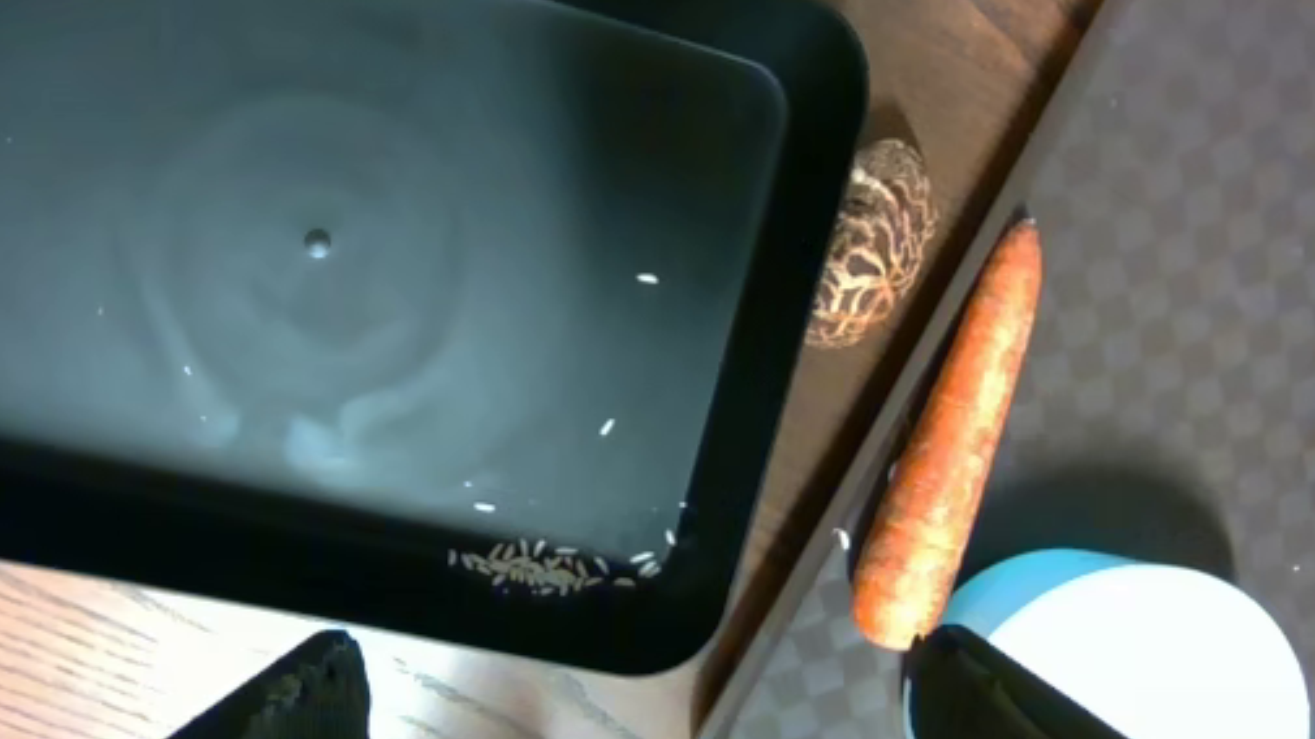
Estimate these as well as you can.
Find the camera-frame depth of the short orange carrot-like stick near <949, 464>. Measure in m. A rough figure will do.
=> 0.25 m
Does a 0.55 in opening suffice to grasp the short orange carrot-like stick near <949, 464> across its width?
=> no
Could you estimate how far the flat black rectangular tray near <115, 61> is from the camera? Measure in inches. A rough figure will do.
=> 9 in
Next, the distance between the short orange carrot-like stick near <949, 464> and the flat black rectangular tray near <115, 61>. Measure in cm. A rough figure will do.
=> 26 cm
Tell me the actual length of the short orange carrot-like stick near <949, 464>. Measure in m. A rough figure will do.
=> 0.14 m
